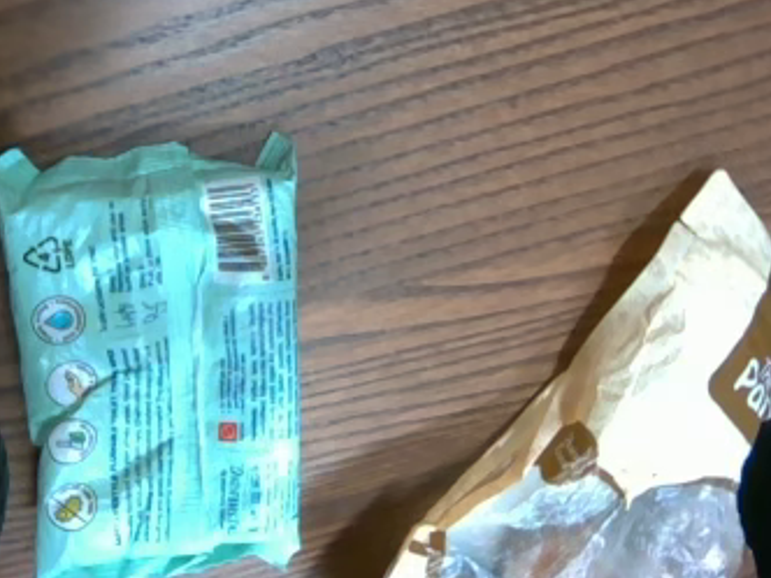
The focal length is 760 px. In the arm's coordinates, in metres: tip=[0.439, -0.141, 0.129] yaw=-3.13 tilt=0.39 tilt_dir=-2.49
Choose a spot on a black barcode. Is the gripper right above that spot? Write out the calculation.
Black barcode: at (238, 219)
Where the gripper would land: (217, 225)
Offset right in the image ≈ 0.005 m
Offset up in the image ≈ 0.001 m
Image right, in the arm's axes = (cos(yaw), sin(yaw)) = (cos(-3.13), sin(-3.13)) = (-1.000, -0.012)
Image up, in the arm's axes = (-sin(yaw), cos(yaw)) = (0.012, -1.000)
Move = offset right * image right + offset up * image up = 0.005 * (-1.000, -0.012) + 0.001 * (0.012, -1.000) = (-0.005, -0.001) m
Target = tip + move = (0.439, -0.141) + (-0.005, -0.001) = (0.434, -0.142) m
Distance to move = sqrt((-0.005)^2 + (-0.001)^2) = 0.005 m
Lined up (within 0.02 m)? 0.005 < 0.02, so yes
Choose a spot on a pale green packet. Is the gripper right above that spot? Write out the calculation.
Pale green packet: at (149, 233)
Where the gripper would land: (217, 225)
Offset right in the image ≈ -0.017 m
Offset up in the image ≈ -0.001 m
Image right, in the arm's axes = (cos(yaw), sin(yaw)) = (cos(-3.13), sin(-3.13)) = (-1.000, -0.012)
Image up, in the arm's axes = (-sin(yaw), cos(yaw)) = (0.012, -1.000)
Move = offset right * image right + offset up * image up = -0.017 * (-1.000, -0.012) + (-0.001) * (0.012, -1.000) = (0.017, 0.001) m
Target = tip + move = (0.439, -0.141) + (0.017, 0.001) = (0.456, -0.140) m
Distance to move = sqrt(0.017^2 + 0.001^2) = 0.017 m
Lined up (within 0.02 m)? 0.017 < 0.02, so yes
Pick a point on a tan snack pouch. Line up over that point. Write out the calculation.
Tan snack pouch: at (707, 358)
Where the gripper would land: (217, 225)
Offset right in the image ≈ 0.162 m
Offset up in the image ≈ -0.058 m
Image right, in the arm's axes = (cos(yaw), sin(yaw)) = (cos(-3.13), sin(-3.13)) = (-1.000, -0.012)
Image up, in the arm's axes = (-sin(yaw), cos(yaw)) = (0.012, -1.000)
Move = offset right * image right + offset up * image up = 0.162 * (-1.000, -0.012) + (-0.058) * (0.012, -1.000) = (-0.163, 0.056) m
Target = tip + move = (0.439, -0.141) + (-0.163, 0.056) = (0.276, -0.085) m
Distance to move = sqrt((-0.163)^2 + 0.056^2) = 0.172 m
Already lined up (within 0.02 m)? 0.172 >= 0.02, so no
